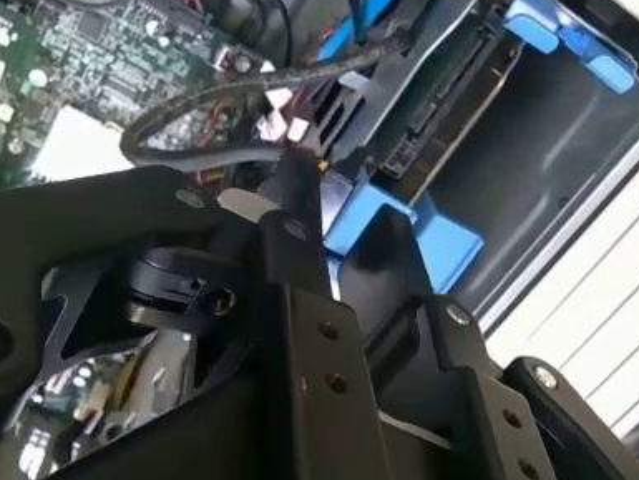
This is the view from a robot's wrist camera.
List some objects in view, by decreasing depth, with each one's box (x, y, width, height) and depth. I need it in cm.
blue plastic latch: [415, 194, 68, 100], 23.3 cm
blue plastic latch: [325, 183, 92, 73], 21.5 cm
blue plastic latch: [559, 27, 77, 68], 19.8 cm

